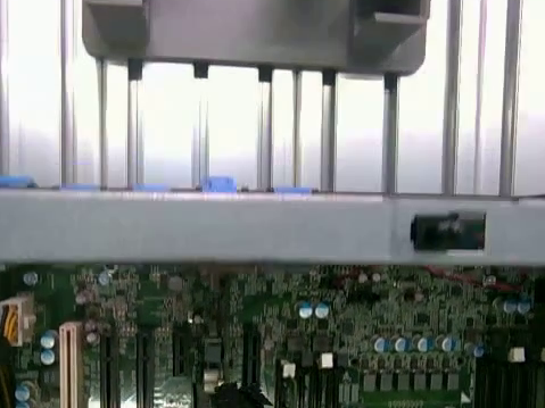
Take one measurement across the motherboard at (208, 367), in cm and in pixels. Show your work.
Physical span ≈ 27.4 cm
Opposite edges: (14, 365), (475, 371)
Apparent span = √((475 - 14)² + (371 - 365)²) = 461 px
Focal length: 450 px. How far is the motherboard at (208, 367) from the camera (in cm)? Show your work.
Distance from the camera = focal length · physical span / apparent span = 450 · 27.4 / 461 = 26.7 cm
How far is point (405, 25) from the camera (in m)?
0.237
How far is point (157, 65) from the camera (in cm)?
27.0
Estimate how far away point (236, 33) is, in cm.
26.8
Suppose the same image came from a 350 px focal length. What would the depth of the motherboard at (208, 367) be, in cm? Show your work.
Distance from the camera = focal length · physical span / apparent span = 350 · 27.4 / 461 = 20.8 cm
